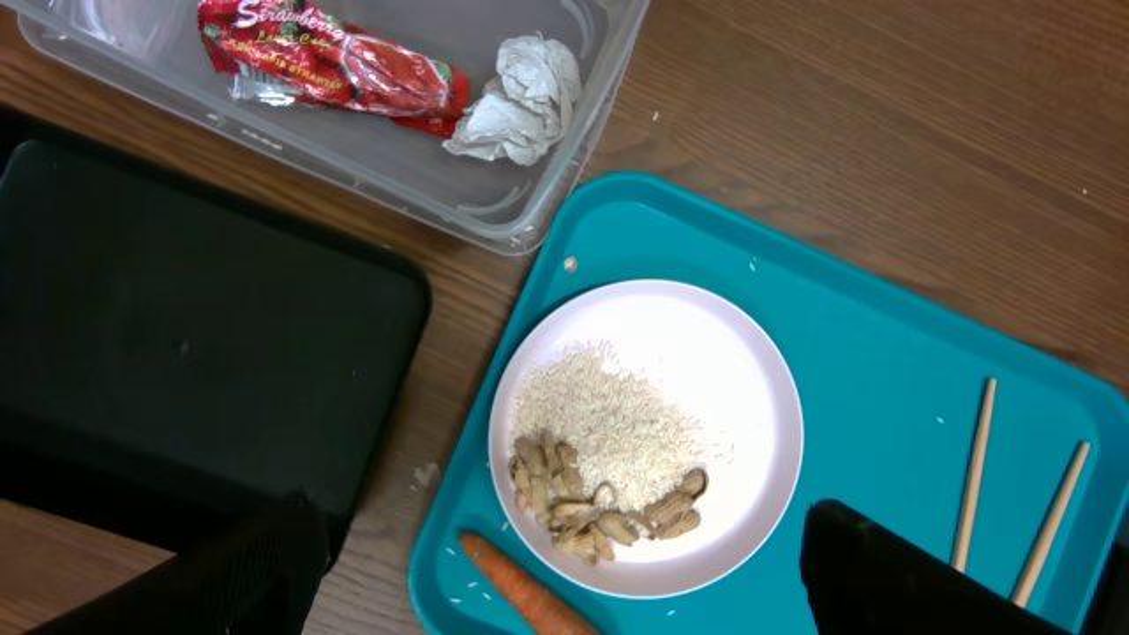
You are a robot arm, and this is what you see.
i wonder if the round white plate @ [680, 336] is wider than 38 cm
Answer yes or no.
No.
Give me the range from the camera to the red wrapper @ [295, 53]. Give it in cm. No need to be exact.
About 30 cm from the camera.
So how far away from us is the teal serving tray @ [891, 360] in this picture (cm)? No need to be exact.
37 cm from the camera.
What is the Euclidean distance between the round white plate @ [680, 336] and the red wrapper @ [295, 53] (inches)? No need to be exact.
Roughly 10 in.
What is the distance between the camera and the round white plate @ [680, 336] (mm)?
Estimated at 350 mm.
